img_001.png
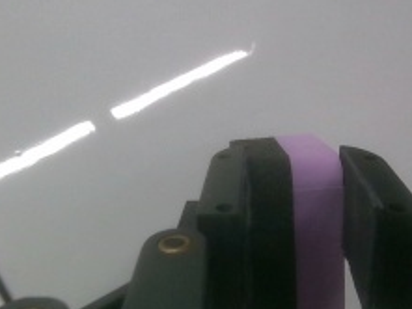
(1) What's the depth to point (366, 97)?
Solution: around 0.230 m
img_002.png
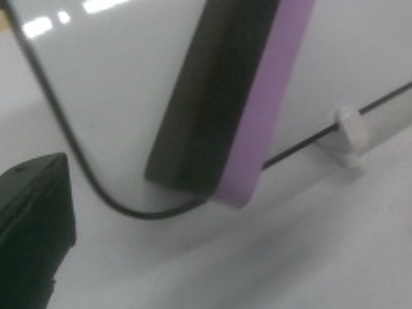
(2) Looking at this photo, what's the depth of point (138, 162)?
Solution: around 0.176 m
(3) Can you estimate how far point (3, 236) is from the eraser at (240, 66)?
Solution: around 0.099 m
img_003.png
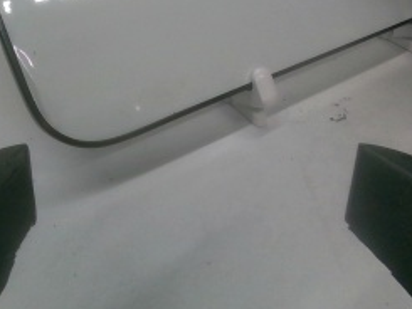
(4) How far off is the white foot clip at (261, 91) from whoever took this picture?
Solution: around 0.211 m
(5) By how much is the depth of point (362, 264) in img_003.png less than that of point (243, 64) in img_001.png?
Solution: 0.037 m
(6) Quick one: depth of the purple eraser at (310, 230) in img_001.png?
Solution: around 0.095 m
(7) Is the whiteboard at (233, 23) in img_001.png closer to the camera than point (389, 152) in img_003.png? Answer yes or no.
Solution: no
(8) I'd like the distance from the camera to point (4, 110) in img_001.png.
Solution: around 0.188 m
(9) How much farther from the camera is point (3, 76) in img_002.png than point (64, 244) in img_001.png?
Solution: 0.126 m
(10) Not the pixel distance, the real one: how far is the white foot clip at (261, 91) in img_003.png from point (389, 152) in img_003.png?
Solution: around 0.124 m
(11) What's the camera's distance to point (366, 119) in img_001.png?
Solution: around 0.227 m
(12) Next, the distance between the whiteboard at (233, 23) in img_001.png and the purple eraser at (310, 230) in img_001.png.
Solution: around 0.154 m
